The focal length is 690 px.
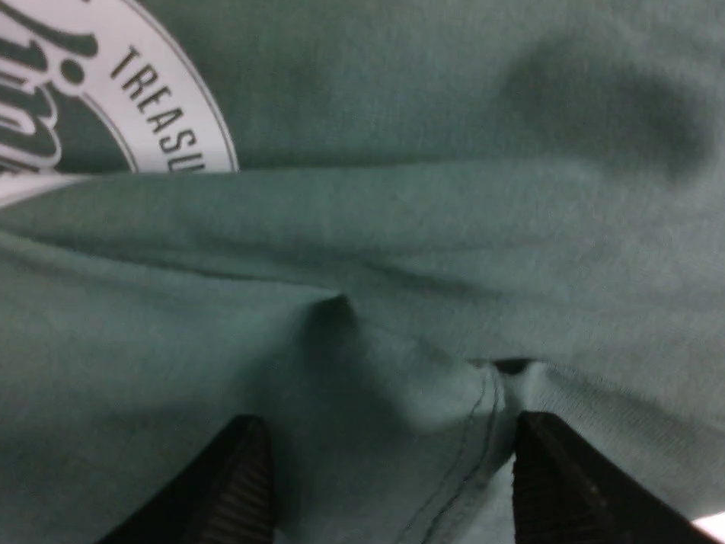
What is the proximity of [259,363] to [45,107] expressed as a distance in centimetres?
5.6

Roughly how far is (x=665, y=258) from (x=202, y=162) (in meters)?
0.084

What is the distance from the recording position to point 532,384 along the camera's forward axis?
5.09 inches

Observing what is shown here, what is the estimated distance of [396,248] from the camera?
0.119 metres

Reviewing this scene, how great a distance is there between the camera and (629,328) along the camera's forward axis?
0.131 metres

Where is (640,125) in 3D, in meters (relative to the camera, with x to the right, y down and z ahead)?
(0.047, -0.025, 0.117)

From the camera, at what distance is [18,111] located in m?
0.114

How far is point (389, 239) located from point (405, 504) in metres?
0.048

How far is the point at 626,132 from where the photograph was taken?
4.64 inches

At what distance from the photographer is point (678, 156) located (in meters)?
0.116

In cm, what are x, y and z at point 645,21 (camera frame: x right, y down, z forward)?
(4.7, -4.2, 11.6)

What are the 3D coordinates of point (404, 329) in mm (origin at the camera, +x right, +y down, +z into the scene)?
(8, 10, 125)

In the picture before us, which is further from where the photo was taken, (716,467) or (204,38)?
(716,467)

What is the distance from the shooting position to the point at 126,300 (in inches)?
4.76

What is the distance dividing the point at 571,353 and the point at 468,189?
3.9 centimetres

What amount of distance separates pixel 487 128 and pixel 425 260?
0.082 ft

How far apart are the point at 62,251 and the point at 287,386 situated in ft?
0.147

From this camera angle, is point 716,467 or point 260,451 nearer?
point 260,451

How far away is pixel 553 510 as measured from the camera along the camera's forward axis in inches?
3.79

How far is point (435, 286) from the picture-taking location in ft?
0.411
